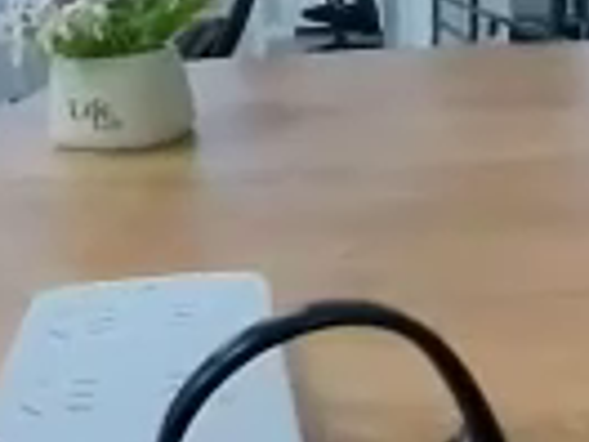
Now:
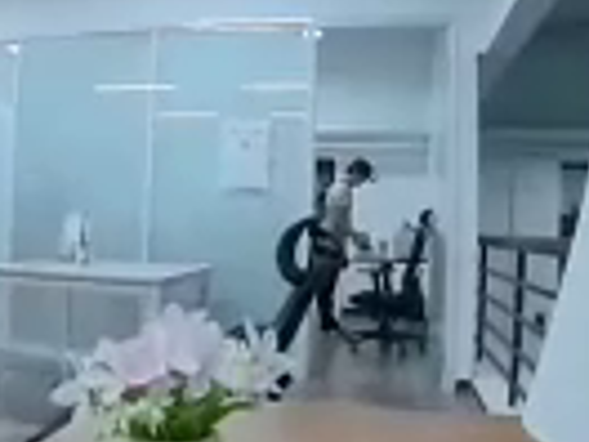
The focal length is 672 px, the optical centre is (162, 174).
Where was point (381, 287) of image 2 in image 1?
[333, 0]
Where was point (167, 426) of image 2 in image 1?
[114, 33]
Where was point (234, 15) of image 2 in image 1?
out of view
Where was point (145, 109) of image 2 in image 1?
out of view
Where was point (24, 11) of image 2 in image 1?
out of view
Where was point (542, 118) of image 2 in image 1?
out of view
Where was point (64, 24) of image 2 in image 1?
out of view
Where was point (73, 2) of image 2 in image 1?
out of view
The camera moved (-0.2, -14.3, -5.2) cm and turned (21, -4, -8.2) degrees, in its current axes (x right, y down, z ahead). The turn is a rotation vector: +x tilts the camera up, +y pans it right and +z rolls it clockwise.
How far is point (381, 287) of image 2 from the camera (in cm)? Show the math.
In image 1: (333, 0)
Lens distortion: too large to triangulate
Depth by eye ~ 479.1 cm
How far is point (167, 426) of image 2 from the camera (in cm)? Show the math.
In image 1: (114, 33)
Lens distortion: too large to triangulate
Depth by eye ~ 57.2 cm
